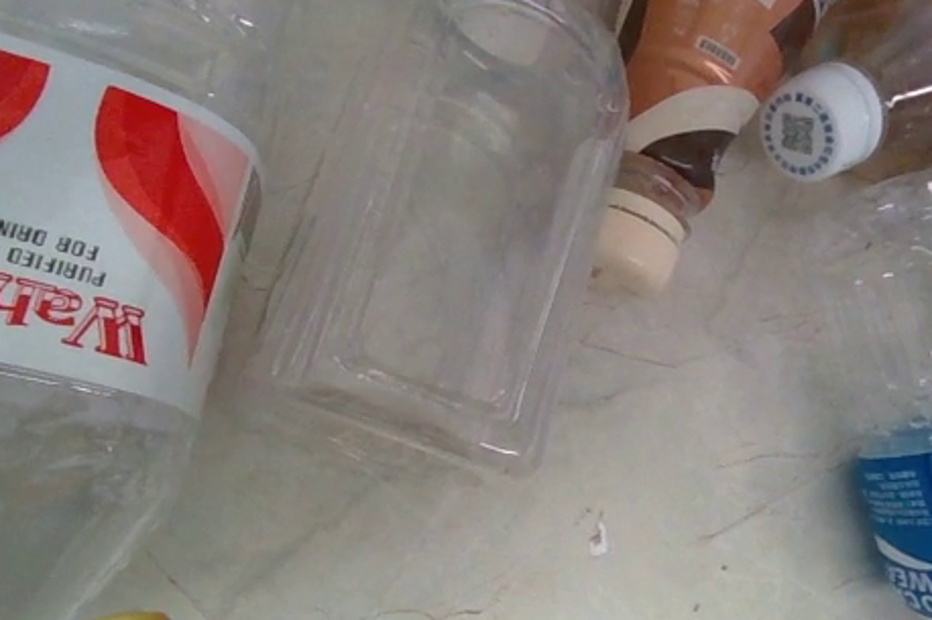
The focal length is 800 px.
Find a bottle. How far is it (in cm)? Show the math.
Pixel: (426, 299)
Endpoints: (345, 115), (606, 186)
Apparent size = √((606 − 345)² + (186 − 115)²) = 270 px
Physical size ≈ 5.3 cm
Distance = focal length × physical size ÷ apparent size = 800 × 5.3 ÷ 270 = 15.7 cm
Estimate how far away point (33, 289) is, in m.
0.113
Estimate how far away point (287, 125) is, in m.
0.196
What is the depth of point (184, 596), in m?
0.169
